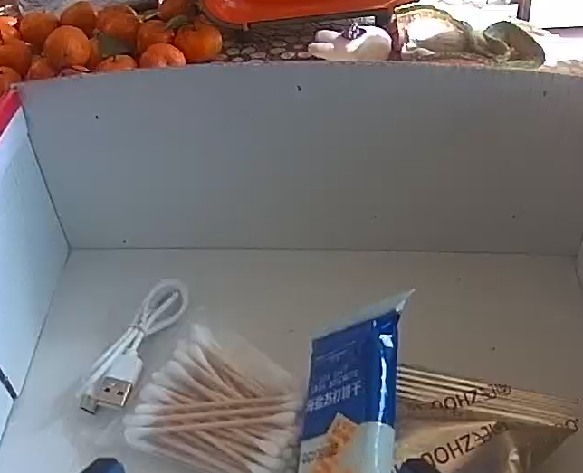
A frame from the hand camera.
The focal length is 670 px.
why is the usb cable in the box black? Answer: the usb cable is actually white, not black.
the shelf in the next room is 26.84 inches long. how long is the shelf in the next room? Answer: the shelf in the next room is 26.84 inches long.
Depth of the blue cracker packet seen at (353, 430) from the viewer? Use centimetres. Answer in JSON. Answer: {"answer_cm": 21.6}
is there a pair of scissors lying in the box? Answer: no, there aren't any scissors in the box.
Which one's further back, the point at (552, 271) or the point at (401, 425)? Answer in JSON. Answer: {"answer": "point at (552, 271)"}
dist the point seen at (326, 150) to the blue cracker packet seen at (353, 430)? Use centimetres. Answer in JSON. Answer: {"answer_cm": 13.6}
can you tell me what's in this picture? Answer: it shows the inside of a white box holding a bundled usb cable, a bag of cotton swabs, a blue snack packet and a gold-brown packet, with oranges and a few other things behind it.
